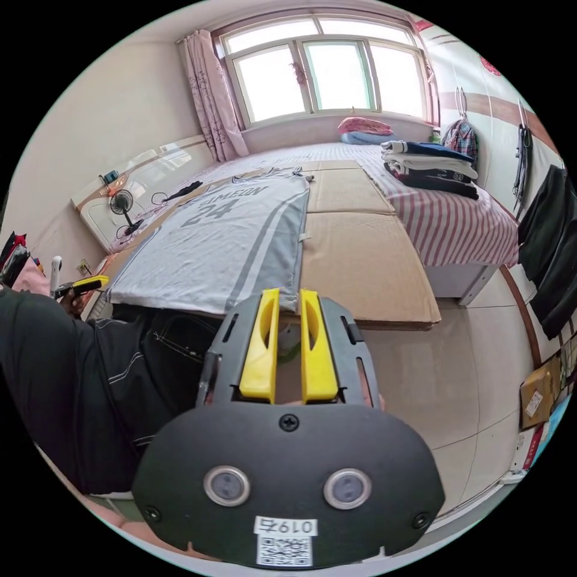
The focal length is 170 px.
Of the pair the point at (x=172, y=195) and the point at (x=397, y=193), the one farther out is the point at (x=172, y=195).
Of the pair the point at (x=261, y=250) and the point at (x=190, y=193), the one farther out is the point at (x=190, y=193).
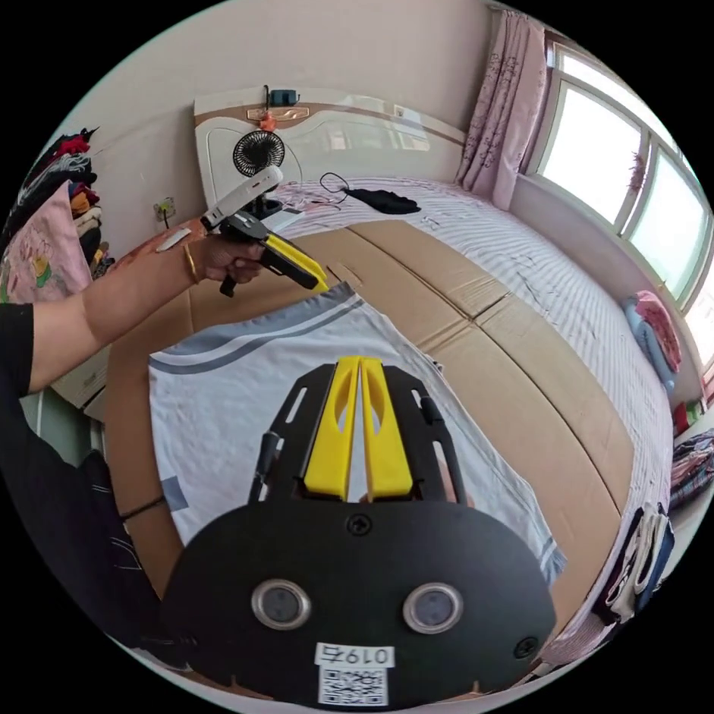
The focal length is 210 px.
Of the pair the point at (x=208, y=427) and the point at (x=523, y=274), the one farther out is the point at (x=523, y=274).
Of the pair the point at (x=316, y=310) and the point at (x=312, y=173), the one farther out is the point at (x=312, y=173).
